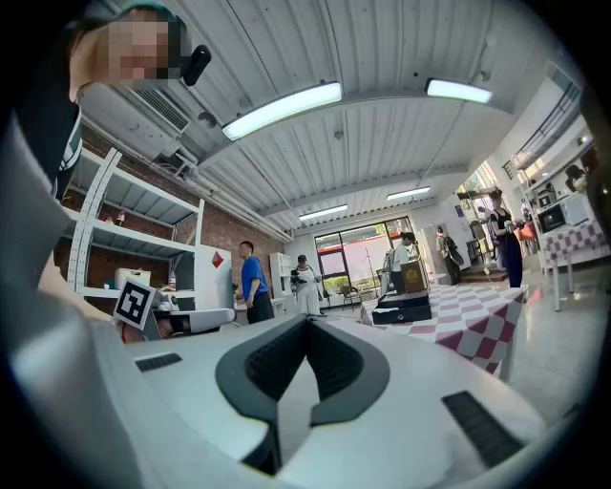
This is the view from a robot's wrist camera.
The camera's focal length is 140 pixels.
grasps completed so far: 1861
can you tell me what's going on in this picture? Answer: it's a fisheye view from a gripper in a bright room with a corrugated ceiling, metal shelves, a checkered tablecloth and several people standing around.
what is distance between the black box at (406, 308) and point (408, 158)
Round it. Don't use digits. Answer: Eleven feet.
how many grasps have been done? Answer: 1861 grasps have been completed so far.
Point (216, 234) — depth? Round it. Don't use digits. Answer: Eight feet.
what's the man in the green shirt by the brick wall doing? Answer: his shirt is actually blue, and he's just standing there near the shelves.
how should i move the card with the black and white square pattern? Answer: hold it by its edges so you don't cover or smudge the printed pattern.
